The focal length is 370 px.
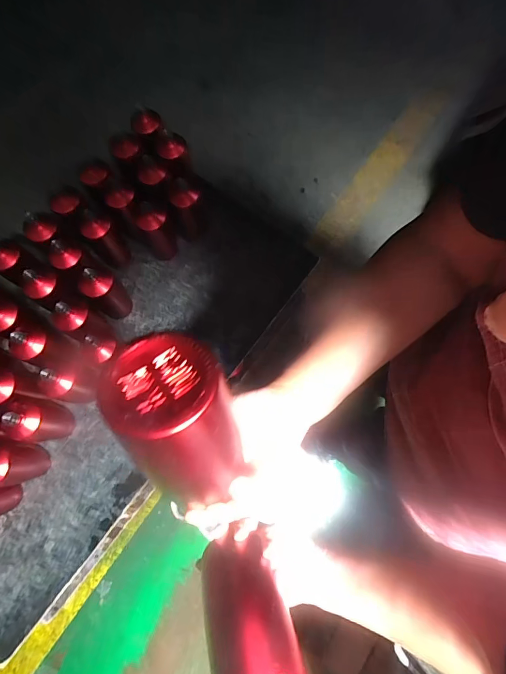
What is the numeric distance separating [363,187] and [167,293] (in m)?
1.020

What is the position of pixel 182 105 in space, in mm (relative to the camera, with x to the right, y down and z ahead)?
(-292, -962, 1535)

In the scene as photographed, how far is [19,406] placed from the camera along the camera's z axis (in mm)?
768

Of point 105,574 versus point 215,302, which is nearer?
point 215,302

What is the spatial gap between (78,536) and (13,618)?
0.647 feet

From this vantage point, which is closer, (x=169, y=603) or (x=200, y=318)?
(x=200, y=318)

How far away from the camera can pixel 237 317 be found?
1.008 metres

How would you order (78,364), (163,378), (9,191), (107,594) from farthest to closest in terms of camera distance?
1. (9,191)
2. (107,594)
3. (78,364)
4. (163,378)

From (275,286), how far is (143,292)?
1.173 ft

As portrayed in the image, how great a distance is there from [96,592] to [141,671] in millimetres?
249

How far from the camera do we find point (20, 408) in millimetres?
763

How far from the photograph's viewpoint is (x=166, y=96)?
158.6 cm

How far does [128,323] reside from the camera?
968mm

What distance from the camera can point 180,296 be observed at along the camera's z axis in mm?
997

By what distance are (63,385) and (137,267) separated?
1.263ft

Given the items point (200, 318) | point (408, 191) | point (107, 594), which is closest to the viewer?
point (200, 318)

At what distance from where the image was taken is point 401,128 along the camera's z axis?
61.52 inches

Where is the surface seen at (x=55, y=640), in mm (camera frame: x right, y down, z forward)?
(-565, 871, 1059)

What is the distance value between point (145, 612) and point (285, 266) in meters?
1.100

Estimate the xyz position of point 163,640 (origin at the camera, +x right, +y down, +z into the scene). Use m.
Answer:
(-0.262, 0.892, 1.084)

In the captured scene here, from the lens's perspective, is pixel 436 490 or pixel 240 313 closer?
pixel 436 490

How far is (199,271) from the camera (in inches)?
40.12

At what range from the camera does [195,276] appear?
1016 millimetres
